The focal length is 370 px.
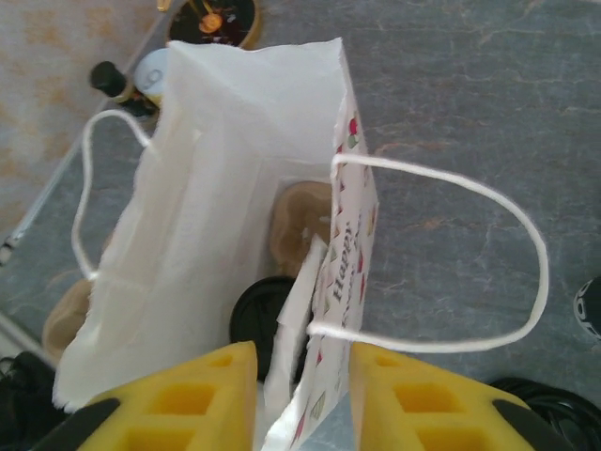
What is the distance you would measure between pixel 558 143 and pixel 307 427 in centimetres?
41.3

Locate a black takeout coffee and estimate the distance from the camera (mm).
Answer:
(252,315), 304 mm

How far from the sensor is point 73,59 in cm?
60.6

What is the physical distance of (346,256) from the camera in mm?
242

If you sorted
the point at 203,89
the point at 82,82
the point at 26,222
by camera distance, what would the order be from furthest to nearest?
the point at 82,82 → the point at 26,222 → the point at 203,89

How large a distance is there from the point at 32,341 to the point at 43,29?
46.0cm

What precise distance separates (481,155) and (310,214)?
0.699ft

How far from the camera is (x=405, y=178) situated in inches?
17.47

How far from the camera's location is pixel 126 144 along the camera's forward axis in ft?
1.85

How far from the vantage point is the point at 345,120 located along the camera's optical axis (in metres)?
0.19

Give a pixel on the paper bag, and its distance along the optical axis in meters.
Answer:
[207,187], 0.287 meters

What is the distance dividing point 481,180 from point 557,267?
4.71 inches

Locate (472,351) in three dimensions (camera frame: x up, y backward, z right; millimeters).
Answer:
(-132, -373, 172)

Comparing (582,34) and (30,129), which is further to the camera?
(30,129)

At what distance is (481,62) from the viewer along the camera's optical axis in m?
0.46

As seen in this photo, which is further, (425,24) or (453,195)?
(425,24)

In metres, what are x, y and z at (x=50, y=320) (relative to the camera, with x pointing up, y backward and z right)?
(-0.116, -0.430, -0.301)

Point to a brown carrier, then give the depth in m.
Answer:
(300, 221), 0.438 m

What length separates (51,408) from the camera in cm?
42.2

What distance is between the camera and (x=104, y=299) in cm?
19.7
